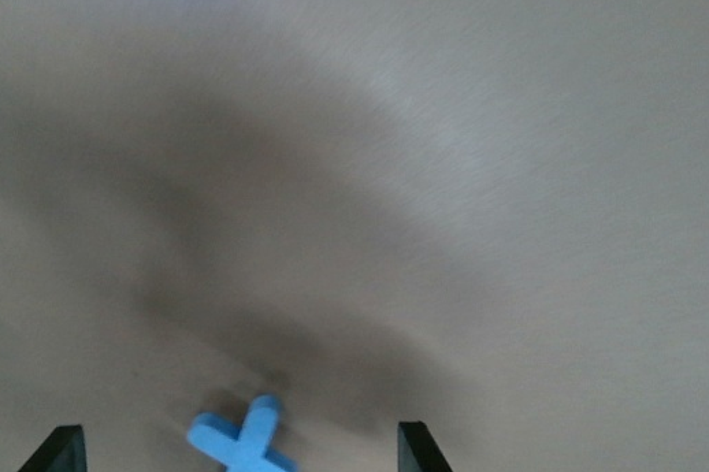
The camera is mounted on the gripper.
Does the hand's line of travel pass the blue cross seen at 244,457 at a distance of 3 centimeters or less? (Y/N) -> Y
